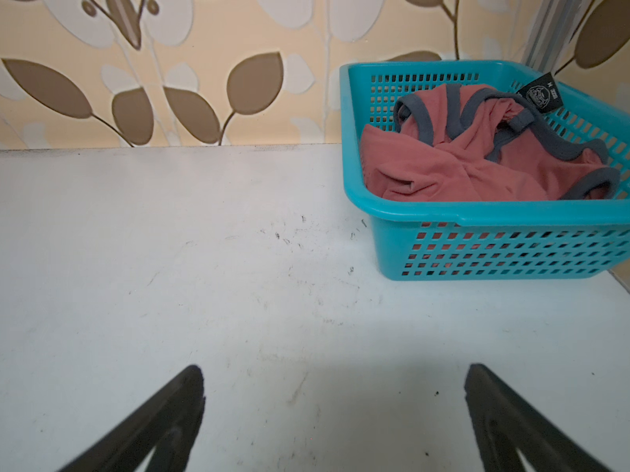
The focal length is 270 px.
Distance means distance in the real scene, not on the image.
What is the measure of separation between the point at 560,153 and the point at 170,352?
0.400m

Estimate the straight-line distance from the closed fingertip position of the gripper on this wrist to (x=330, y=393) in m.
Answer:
0.100

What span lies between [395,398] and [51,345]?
0.863 feet

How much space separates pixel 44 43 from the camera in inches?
16.36

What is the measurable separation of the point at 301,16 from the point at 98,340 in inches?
16.71

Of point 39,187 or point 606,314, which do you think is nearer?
point 606,314

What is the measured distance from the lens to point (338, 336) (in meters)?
0.208

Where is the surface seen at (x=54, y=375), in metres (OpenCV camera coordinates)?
(-0.186, 0.093, 0.206)

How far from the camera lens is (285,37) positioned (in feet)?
1.267

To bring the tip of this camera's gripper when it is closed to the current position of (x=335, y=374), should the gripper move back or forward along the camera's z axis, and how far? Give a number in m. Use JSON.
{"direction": "forward", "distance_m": 0.093}

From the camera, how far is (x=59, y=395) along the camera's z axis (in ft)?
0.643

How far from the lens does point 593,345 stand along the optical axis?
0.607ft

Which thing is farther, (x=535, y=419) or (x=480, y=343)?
(x=480, y=343)

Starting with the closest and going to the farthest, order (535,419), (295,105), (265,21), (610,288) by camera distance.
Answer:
(535,419), (610,288), (265,21), (295,105)

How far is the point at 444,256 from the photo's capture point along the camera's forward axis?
0.646 ft

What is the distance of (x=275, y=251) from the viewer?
0.276m

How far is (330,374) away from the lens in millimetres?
188

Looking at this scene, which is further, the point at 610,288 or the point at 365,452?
the point at 610,288

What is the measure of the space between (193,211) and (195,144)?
0.719 feet

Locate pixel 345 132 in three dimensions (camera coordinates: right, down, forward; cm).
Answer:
(2.8, -8.4, 22.4)

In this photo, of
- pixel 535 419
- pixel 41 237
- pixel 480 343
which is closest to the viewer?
pixel 535 419

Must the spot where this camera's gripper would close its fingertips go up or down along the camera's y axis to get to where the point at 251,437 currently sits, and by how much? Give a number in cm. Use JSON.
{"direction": "down", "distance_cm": 6.7}

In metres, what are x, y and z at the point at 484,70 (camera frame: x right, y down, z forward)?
(0.248, -0.226, 0.362)

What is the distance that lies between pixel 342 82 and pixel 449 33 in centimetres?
19.5

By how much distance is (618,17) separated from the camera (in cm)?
24.0

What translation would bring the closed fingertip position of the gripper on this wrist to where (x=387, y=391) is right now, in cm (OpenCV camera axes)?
(4.3, 5.0, 8.2)

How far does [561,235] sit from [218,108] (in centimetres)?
48.3
